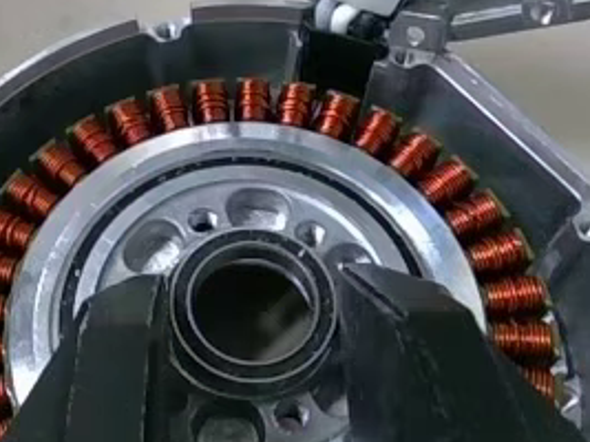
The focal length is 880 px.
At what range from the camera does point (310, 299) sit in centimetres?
10.8

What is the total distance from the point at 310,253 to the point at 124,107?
0.037 meters

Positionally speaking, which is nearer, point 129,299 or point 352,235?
point 129,299

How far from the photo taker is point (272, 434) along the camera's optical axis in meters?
0.099

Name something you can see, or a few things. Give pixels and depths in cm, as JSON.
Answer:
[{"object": "silver hub", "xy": [226, 219], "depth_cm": 11.5}]

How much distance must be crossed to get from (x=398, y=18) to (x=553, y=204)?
32 mm

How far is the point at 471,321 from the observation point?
84 mm

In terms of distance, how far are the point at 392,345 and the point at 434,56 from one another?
0.054 metres

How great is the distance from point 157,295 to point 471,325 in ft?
0.104

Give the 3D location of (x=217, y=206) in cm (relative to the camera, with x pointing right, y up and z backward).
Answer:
(-1.0, 0.2, -11.6)

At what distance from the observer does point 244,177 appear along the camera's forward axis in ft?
0.388

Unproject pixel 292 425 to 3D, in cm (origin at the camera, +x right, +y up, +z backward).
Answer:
(0.0, -2.4, -10.2)

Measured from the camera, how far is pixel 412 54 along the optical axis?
12.7cm

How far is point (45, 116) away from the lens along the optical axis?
122mm

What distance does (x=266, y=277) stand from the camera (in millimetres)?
115

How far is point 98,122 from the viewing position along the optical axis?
12.4cm

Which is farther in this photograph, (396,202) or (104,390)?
(396,202)
